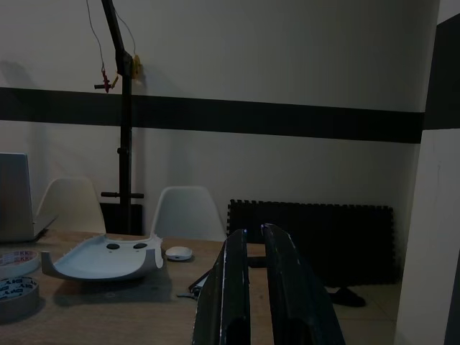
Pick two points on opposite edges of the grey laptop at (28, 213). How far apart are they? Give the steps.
Real size ~ 18.4 cm
Endpoints: (28, 169), (28, 240)
Apparent size = 240 - 169 = 71 px
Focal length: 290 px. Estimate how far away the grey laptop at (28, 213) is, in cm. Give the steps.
Distance = focal length * real size / apparent size = 290 * 18.4 / 71 = 75.2 cm
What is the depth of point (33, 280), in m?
0.502
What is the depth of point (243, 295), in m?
0.071
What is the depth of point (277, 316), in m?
0.072
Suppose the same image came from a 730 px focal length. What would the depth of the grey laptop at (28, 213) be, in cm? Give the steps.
Distance = focal length * real size / apparent size = 730 * 18.4 / 71 = 189.2 cm
